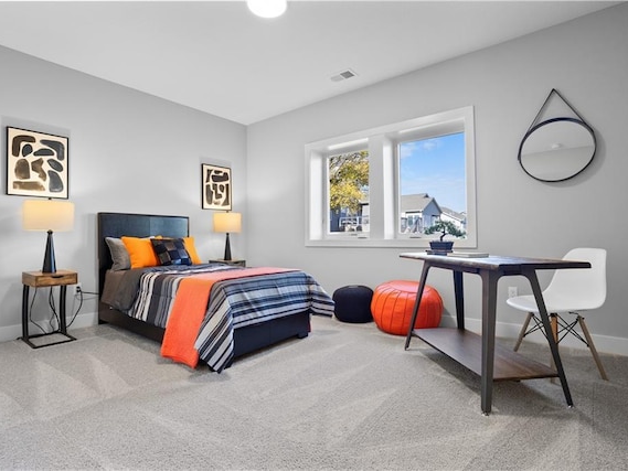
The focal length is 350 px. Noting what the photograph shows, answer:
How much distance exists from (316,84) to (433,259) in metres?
2.60

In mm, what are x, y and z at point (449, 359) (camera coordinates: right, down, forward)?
(993, 903, 2545)

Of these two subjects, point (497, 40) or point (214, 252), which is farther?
point (214, 252)

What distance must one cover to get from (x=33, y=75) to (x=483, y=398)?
14.9ft

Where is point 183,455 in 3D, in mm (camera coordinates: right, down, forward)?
(-541, 912, 1445)

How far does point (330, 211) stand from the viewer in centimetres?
473

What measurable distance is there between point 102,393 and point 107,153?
279 centimetres

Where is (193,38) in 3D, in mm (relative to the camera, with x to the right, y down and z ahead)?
(-1050, -1726, 3037)

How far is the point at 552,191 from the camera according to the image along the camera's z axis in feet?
9.49

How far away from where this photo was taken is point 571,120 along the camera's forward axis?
2.78m

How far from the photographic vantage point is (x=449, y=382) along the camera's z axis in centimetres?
214

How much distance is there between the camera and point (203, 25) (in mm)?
2875

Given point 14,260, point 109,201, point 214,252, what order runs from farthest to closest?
point 214,252 > point 109,201 > point 14,260

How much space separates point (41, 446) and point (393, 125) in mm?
3776

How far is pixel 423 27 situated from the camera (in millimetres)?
2927

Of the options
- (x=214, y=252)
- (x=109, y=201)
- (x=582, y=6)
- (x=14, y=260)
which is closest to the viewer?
(x=582, y=6)

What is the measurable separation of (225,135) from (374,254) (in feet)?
9.31

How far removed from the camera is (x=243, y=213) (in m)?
5.35

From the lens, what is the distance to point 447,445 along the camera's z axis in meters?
1.50

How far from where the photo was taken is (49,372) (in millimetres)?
2349

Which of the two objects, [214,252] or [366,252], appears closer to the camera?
[366,252]

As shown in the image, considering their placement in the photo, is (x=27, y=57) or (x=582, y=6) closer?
(x=582, y=6)

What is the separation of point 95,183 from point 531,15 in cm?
438
